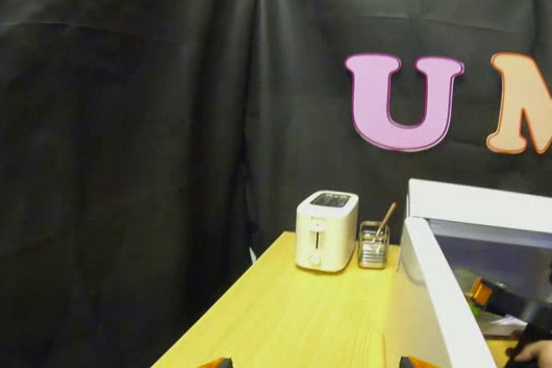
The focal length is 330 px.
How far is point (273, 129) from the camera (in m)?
0.883
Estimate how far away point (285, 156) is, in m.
0.904
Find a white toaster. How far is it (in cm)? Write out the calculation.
Position in the image: (326, 213)
Edges: (295, 229), (355, 232)
Apparent span = √((355 − 295)² + (232 − 229)²) = 60 px
True span ≈ 12.8 cm
Depth = focal length × true span / apparent span = 330 × 12.8 / 60 = 70.4 cm
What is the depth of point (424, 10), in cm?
68.9
